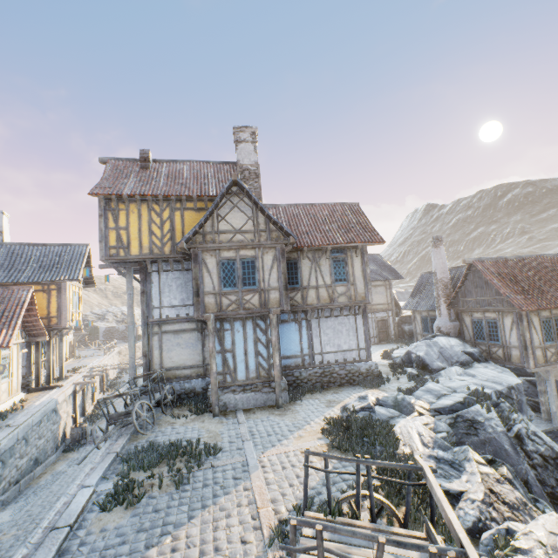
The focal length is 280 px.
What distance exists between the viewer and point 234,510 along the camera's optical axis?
19.4 ft

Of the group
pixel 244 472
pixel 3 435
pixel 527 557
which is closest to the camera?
pixel 527 557

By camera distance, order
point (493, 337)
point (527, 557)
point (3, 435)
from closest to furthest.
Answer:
point (527, 557) → point (3, 435) → point (493, 337)

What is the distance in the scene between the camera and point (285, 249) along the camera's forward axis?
1271cm

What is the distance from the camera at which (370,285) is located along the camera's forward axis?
1441 centimetres

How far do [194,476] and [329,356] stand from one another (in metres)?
8.52

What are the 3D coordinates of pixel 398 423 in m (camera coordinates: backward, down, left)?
(-8.76, 4.53, -3.76)

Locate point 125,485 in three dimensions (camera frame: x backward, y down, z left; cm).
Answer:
(-665, 492, 365)

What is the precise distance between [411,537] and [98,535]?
5.85 meters

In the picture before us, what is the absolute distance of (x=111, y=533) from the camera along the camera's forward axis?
557 centimetres

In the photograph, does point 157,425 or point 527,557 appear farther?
point 157,425

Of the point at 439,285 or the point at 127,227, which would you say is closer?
the point at 127,227

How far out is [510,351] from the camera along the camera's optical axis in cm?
1510

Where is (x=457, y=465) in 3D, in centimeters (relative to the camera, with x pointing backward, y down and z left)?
(-642, 428, -410)

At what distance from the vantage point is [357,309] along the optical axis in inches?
578

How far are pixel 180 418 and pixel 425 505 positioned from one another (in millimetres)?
9123

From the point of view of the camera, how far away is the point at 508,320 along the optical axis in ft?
49.5

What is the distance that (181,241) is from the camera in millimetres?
11500

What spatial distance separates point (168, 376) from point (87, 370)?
14301 millimetres

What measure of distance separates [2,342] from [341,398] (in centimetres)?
1569

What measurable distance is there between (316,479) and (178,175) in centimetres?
1474

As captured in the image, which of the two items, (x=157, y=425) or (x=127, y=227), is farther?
(x=127, y=227)

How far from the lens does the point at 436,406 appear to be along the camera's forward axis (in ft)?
32.8
